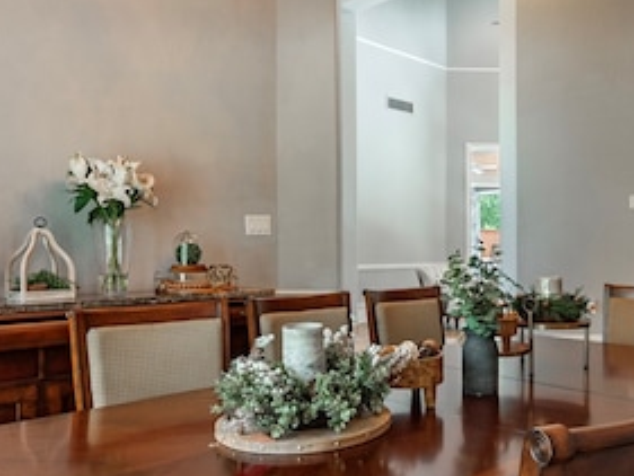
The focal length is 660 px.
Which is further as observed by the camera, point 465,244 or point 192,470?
point 465,244

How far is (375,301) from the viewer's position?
242 cm

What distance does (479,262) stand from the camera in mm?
1573

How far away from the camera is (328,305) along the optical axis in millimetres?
2346

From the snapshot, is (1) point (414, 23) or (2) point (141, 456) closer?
(2) point (141, 456)

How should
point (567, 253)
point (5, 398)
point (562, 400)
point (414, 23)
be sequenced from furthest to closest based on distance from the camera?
point (414, 23) → point (567, 253) → point (5, 398) → point (562, 400)

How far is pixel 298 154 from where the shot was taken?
3978mm

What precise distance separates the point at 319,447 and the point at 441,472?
0.81 feet

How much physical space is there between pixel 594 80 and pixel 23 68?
12.8ft

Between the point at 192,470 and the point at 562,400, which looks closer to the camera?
the point at 192,470

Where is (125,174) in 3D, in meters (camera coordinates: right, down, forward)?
(-0.81, -0.27, 3.07)

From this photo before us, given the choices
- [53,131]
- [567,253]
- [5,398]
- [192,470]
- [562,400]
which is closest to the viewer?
[192,470]

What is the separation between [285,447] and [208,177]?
2.62 meters

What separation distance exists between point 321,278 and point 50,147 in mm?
1614

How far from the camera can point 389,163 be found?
8.00 meters

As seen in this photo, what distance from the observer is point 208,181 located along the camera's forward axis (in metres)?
3.69

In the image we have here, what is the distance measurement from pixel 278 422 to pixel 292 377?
89 mm

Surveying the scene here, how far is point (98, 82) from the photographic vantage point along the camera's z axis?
11.0 ft

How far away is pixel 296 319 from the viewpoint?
226 cm

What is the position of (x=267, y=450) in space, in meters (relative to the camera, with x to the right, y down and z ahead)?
(-0.08, 0.39, 1.22)

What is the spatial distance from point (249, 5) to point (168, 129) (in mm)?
902

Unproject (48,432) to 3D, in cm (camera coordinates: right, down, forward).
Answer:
(-54, 41, 146)

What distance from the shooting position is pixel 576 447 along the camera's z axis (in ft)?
1.94
